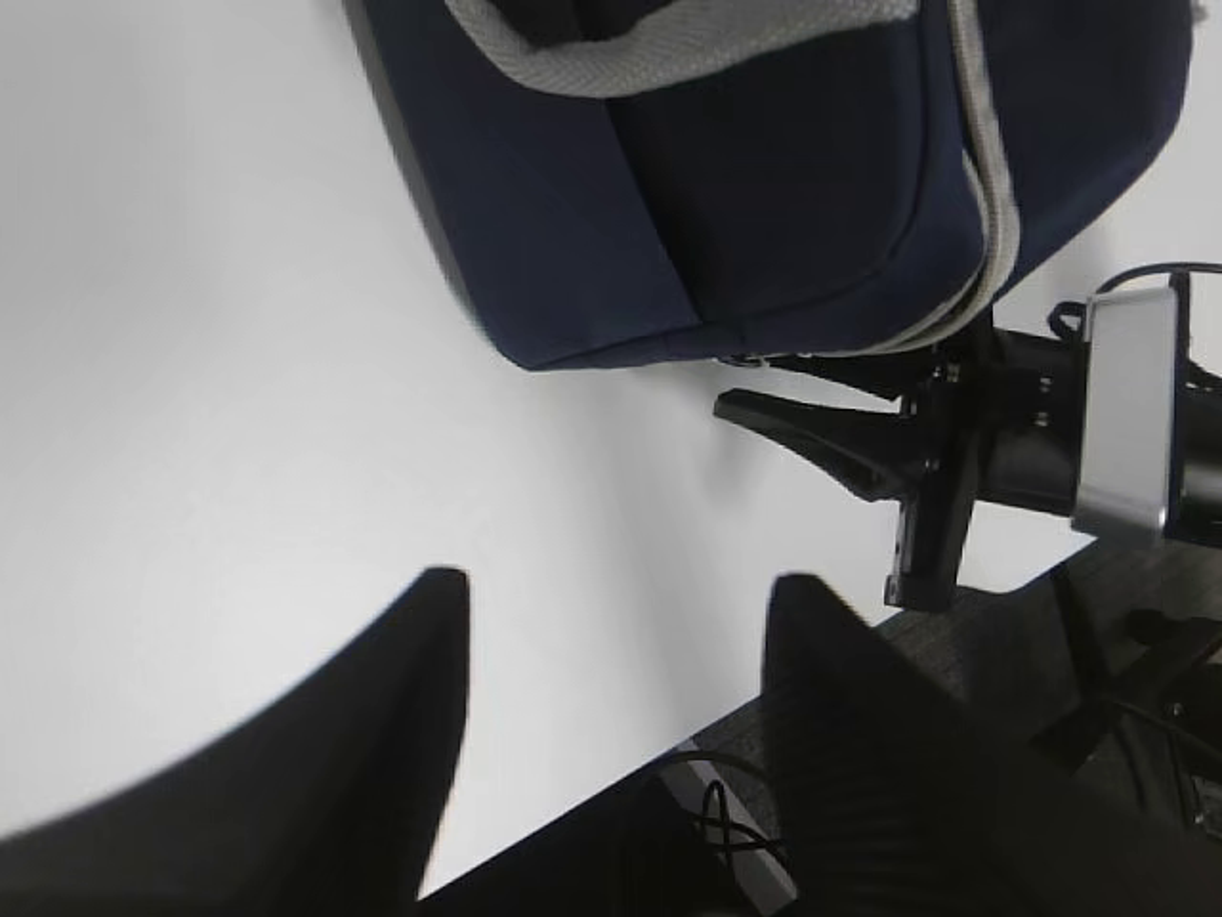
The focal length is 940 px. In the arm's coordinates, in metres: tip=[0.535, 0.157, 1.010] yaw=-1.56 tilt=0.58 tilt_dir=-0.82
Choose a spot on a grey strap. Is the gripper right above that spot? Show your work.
Grey strap: at (690, 39)
Where the gripper would land: (323, 520)
Error right in the picture ~ 0.044 m
Error up in the picture ~ 0.113 m
Picture right, in the arm's axes = (cos(yaw), sin(yaw)) = (cos(-1.56), sin(-1.56)) = (0.011, -1.000)
Picture up, in the arm's axes = (-sin(yaw), cos(yaw)) = (1.000, 0.011)
Move = error right * picture right + error up * picture up = 0.044 * (0.011, -1.000) + 0.113 * (1.000, 0.011) = (0.113, -0.043) m
New position = tip + move = (0.535, 0.157) + (0.113, -0.043) = (0.648, 0.114) m
Distance to move = sqrt(0.113**2 + (-0.043)**2) = 0.121 m
Lined up (within 0.02 m)? 0.121 >= 0.02, so no
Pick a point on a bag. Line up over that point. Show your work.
Bag: at (669, 180)
Where the gripper would land: (323, 520)
Error right in the picture ~ 0.057 m
Error up in the picture ~ 0.092 m
Picture right, in the arm's axes = (cos(yaw), sin(yaw)) = (cos(-1.56), sin(-1.56)) = (0.011, -1.000)
Picture up, in the arm's axes = (-sin(yaw), cos(yaw)) = (1.000, 0.011)
Move = error right * picture right + error up * picture up = 0.057 * (0.011, -1.000) + 0.092 * (1.000, 0.011) = (0.093, -0.056) m
New position = tip + move = (0.535, 0.157) + (0.093, -0.056) = (0.628, 0.101) m
Distance to move = sqrt(0.093**2 + (-0.056)**2) = 0.109 m
Lined up before moving (within 0.02 m)? 0.109 >= 0.02, so no
